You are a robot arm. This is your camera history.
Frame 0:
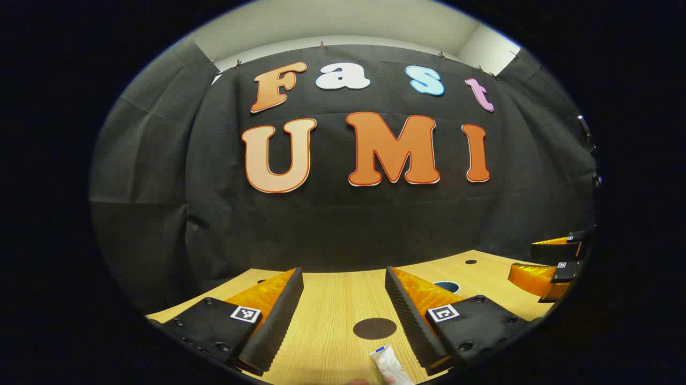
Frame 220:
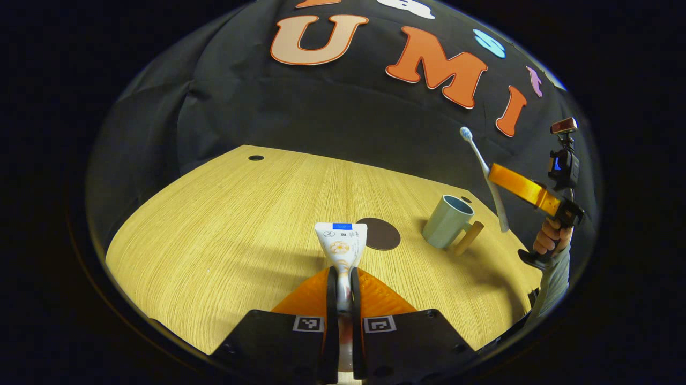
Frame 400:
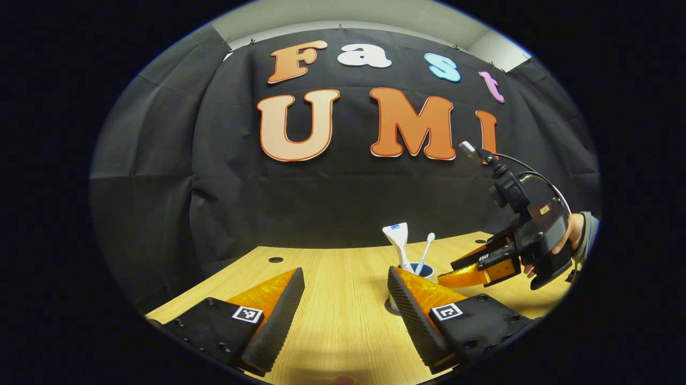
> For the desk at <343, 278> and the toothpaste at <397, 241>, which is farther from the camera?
the desk
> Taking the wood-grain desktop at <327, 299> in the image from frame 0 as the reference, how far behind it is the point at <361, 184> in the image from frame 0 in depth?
26.1 cm
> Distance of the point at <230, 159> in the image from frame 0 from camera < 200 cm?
yes
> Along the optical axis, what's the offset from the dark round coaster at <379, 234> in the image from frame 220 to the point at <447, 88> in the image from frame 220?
10.6 cm
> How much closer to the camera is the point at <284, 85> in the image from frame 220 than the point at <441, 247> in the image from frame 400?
14.6 cm
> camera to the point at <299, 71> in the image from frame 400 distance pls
56.6 cm
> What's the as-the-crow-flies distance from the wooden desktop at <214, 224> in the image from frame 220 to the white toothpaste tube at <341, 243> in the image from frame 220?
29.0 cm
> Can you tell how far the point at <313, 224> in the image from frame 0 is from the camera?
65.3 cm
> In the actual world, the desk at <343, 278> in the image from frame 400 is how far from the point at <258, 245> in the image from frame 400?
43.1 cm
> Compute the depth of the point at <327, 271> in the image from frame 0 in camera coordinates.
63.9 cm
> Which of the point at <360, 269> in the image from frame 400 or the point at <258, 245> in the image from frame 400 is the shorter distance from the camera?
the point at <360, 269> in the image from frame 400
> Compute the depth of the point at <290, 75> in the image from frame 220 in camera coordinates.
49.4 cm
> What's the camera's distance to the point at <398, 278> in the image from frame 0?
11.4 cm
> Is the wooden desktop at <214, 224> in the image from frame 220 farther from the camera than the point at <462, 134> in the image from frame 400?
no
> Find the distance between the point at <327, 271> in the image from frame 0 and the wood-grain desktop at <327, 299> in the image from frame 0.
23.6 cm
